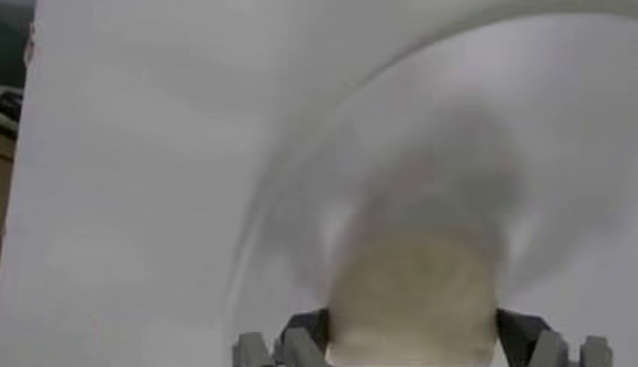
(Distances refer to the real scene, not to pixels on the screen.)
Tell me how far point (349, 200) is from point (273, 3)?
10.6cm

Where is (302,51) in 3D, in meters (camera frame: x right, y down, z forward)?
(-0.007, -0.066, 0.255)

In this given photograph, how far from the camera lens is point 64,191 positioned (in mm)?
271

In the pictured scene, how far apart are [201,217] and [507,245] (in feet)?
0.503

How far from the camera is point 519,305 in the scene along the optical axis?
0.233 metres

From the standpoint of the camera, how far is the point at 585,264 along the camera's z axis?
229 mm

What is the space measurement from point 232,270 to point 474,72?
6.02 inches

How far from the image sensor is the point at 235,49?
26.0 centimetres

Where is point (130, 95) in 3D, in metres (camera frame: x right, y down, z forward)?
(-0.093, -0.044, 0.267)

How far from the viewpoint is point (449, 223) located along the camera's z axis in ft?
0.781

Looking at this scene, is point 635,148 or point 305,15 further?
point 305,15

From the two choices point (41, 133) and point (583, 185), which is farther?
point (41, 133)

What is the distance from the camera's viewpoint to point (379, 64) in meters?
0.249

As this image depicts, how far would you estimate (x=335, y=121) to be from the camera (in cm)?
23.1

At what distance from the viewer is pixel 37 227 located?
272mm

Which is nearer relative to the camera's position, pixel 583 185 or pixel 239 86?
pixel 583 185

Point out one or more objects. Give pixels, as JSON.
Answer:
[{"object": "bun", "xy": [408, 294]}]

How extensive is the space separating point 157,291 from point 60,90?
0.369ft
